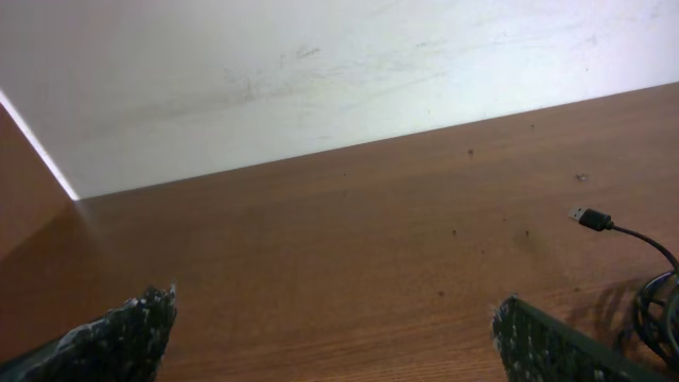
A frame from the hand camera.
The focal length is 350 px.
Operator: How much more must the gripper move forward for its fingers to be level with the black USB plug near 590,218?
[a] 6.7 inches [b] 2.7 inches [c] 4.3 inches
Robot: a
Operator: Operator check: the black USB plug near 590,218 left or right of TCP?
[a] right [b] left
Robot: a
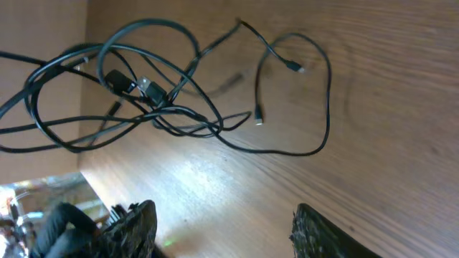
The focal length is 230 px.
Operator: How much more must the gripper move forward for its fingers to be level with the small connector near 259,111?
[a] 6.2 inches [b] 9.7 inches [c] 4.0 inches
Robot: b
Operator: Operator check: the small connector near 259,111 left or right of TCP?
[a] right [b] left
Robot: a
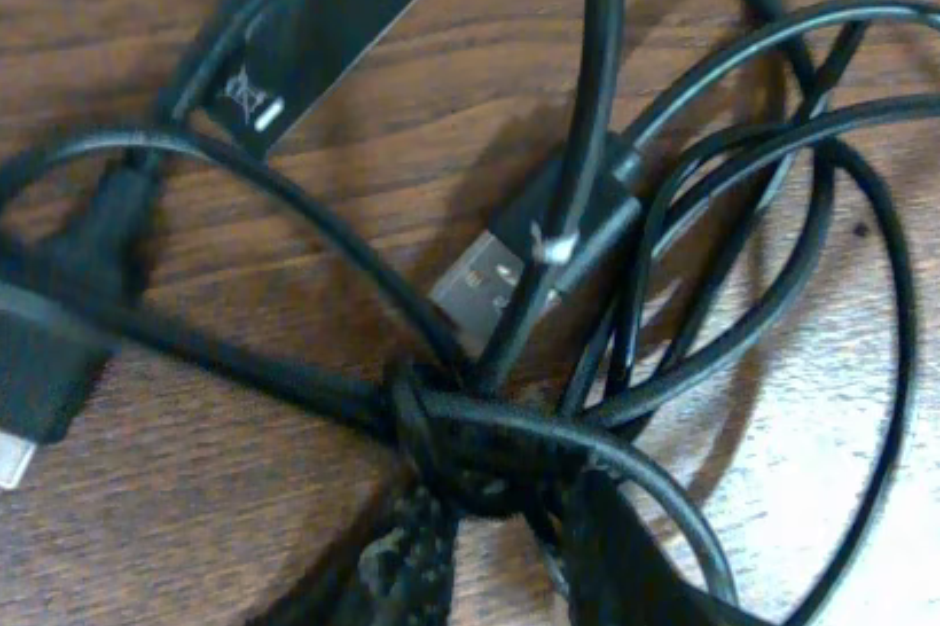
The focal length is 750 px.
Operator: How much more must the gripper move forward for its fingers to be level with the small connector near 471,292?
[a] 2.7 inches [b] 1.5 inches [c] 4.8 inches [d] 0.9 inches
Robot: d
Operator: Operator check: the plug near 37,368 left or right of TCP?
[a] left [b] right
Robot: a
